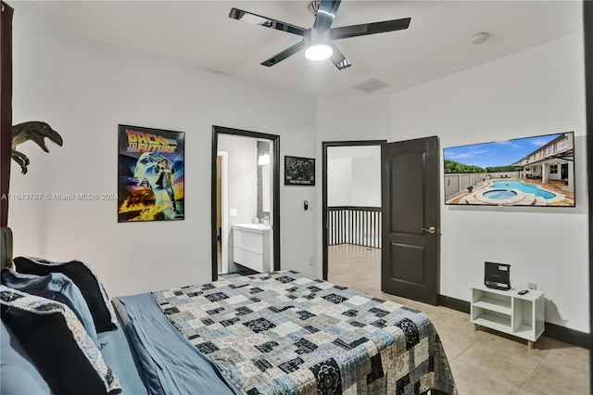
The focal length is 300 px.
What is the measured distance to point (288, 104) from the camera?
4.30 metres

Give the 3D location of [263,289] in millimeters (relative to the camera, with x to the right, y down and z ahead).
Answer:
(-258, 724, 2352)

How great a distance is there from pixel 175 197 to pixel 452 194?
10.7 ft

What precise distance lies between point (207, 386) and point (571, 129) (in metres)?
3.61

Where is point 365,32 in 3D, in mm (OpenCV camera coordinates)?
(503, -1199, 2182)

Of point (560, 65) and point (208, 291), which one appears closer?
point (208, 291)

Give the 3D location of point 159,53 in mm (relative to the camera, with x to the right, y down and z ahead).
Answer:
(-1440, -1518, 3152)

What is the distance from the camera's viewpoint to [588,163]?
1.27ft

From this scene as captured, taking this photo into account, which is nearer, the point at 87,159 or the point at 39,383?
the point at 39,383

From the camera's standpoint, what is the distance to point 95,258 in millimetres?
2857

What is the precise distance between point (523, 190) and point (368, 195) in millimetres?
5496

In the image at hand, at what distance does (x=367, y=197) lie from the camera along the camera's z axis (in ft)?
28.0

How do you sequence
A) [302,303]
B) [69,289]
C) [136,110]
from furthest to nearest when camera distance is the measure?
[136,110] > [302,303] > [69,289]

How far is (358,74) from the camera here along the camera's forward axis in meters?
3.66

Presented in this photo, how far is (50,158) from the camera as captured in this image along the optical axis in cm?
265

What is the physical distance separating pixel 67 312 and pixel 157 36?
2633 mm

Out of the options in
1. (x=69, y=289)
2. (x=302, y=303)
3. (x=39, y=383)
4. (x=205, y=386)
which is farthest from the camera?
(x=302, y=303)

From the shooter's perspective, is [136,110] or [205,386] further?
[136,110]

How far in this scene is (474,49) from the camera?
9.95ft

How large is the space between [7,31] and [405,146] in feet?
13.0

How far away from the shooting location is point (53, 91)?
2664mm

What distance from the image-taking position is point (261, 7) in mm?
2381

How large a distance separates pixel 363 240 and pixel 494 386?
598 cm
